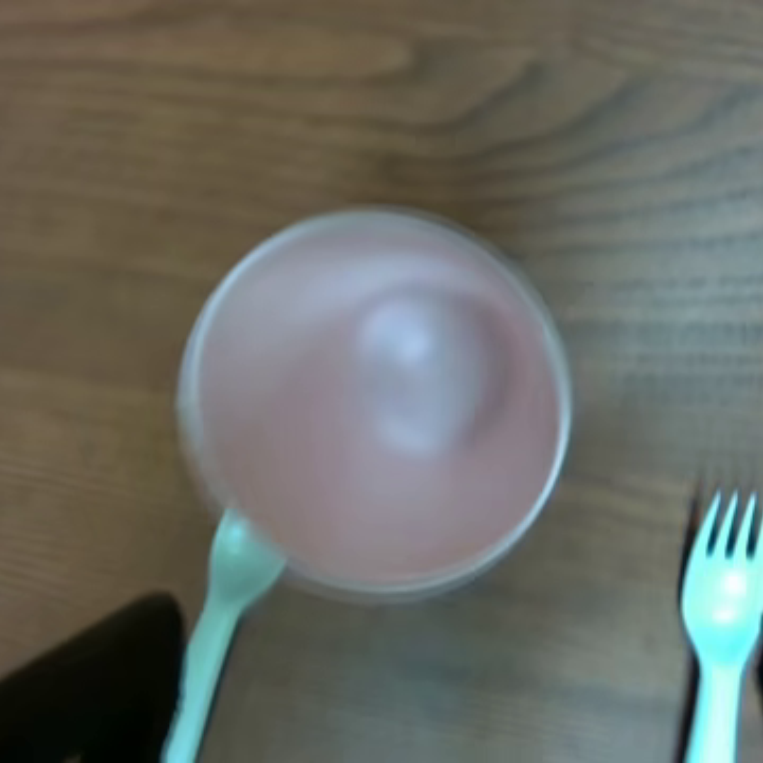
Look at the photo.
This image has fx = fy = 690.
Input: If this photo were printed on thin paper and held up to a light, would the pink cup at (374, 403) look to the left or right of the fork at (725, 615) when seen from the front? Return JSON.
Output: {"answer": "left"}
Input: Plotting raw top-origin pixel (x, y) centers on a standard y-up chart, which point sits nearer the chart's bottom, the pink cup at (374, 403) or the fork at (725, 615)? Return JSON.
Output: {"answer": "the pink cup"}
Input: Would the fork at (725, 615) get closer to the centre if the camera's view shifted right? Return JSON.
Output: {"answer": "yes"}
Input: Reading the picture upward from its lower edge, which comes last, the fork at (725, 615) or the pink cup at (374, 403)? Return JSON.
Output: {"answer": "the pink cup"}
